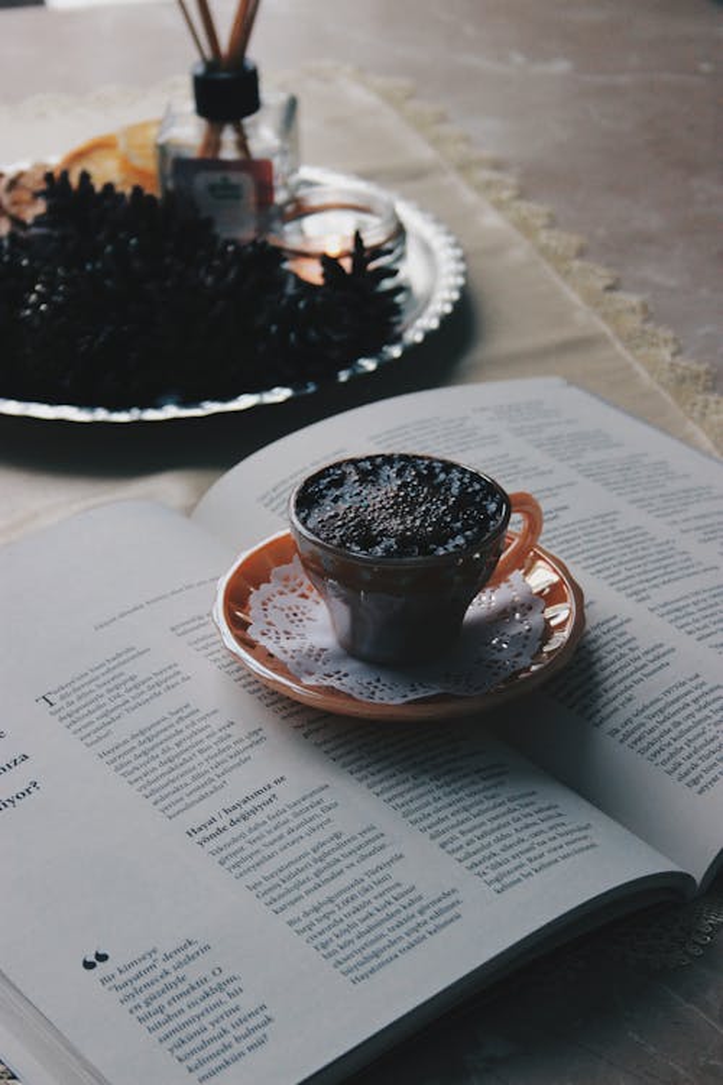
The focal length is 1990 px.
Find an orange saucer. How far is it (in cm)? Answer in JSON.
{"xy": [424, 708], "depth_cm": 62.0}
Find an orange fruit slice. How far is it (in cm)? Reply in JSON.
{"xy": [106, 165], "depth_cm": 101.9}
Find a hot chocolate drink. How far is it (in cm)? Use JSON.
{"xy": [399, 505], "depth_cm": 64.8}
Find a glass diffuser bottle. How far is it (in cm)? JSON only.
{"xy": [230, 149], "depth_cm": 94.3}
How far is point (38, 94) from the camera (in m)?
1.220
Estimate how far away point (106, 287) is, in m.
0.816
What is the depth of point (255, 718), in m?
0.641
